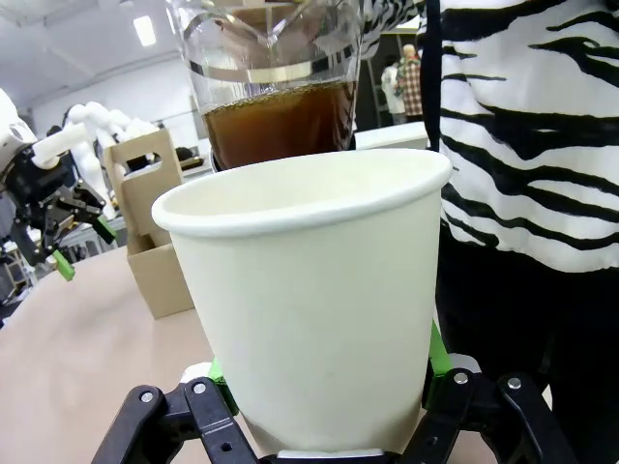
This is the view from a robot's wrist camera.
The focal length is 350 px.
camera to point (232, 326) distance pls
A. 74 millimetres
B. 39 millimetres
A.
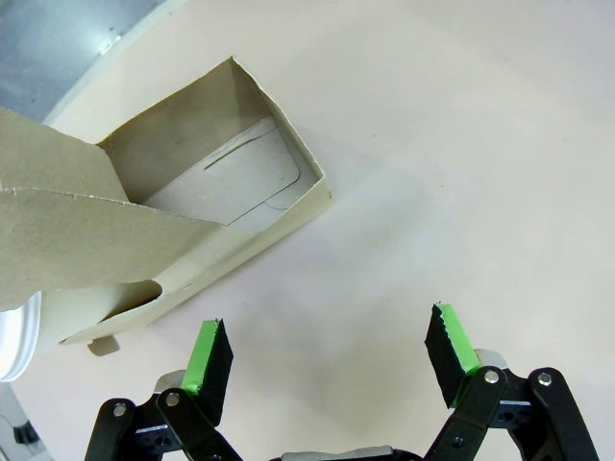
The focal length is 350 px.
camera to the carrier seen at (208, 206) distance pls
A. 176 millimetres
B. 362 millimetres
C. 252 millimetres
C.
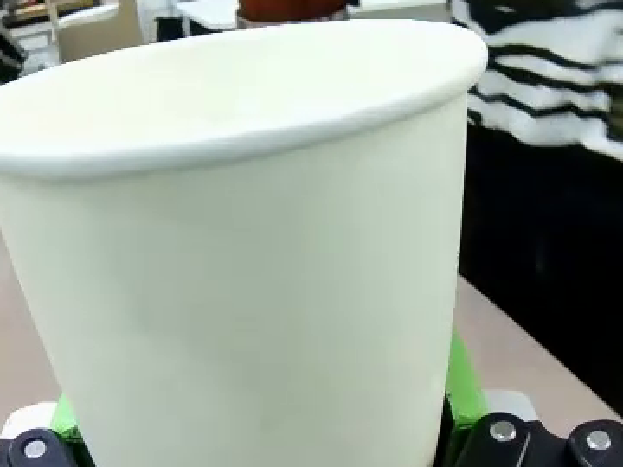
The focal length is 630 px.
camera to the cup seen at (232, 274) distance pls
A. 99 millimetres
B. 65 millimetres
B.
